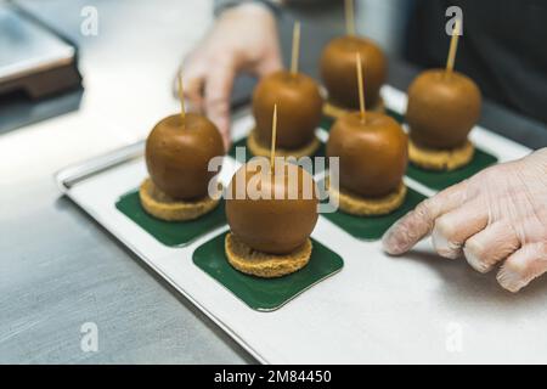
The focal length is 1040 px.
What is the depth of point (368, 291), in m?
0.849
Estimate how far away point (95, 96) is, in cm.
109.6
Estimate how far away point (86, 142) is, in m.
1.030
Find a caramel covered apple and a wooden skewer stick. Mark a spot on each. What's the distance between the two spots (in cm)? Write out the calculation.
Caramel covered apple: pixel (270, 215), depth ≈ 83.7 cm
Wooden skewer stick: pixel (360, 86), depth ≈ 91.2 cm
Difference in the image plane ≈ 13.6 cm
Depth difference = 91.2 − 83.7 = 7.5 cm
Straight-line distance = √(difference in the image plane² + depth difference²) = √(13.6² + 7.5²) = 15.5 cm
